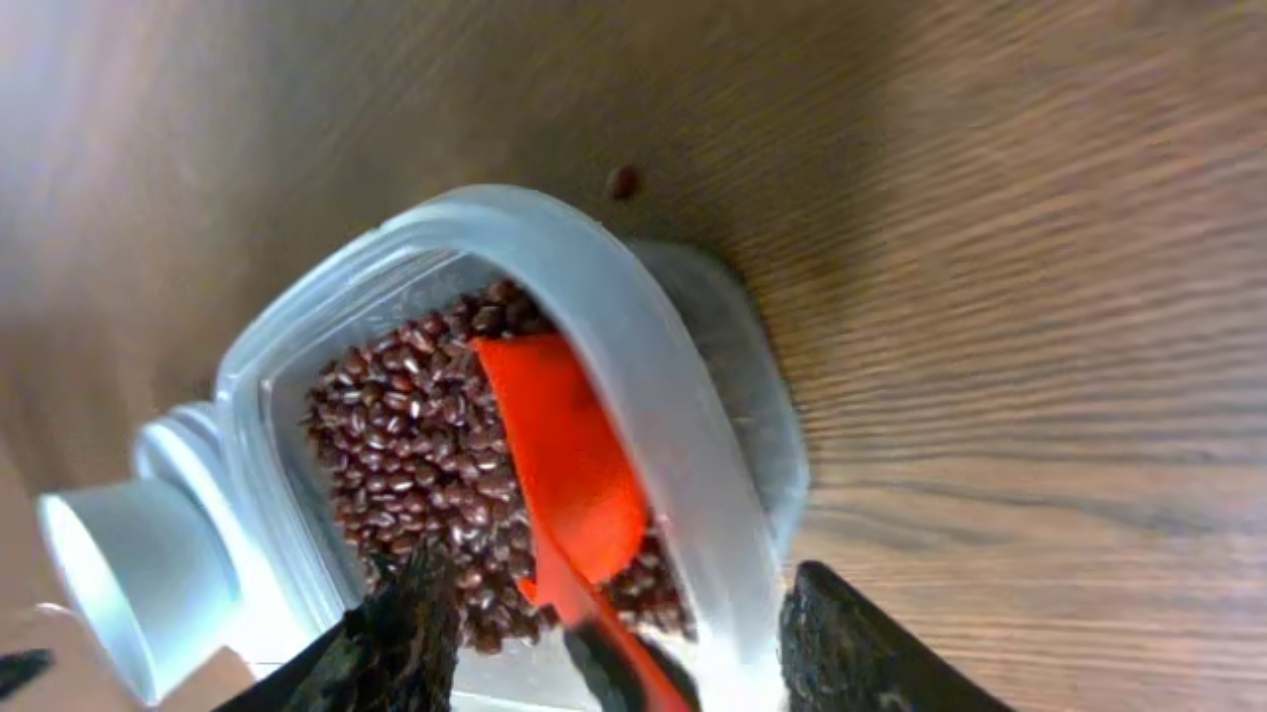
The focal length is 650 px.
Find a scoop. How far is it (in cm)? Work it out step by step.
Position in the image: (579, 481)
Opposite edges: (536, 336), (608, 663)
Apparent size = √((608 - 536)² + (663 - 336)²) = 335 px
True size ≈ 6.2 cm
Distance from the camera = focal length · true size / apparent size = 650 · 6.2 / 335 = 12.0 cm
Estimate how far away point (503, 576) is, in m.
0.172
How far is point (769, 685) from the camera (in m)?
0.098
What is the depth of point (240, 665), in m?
0.514
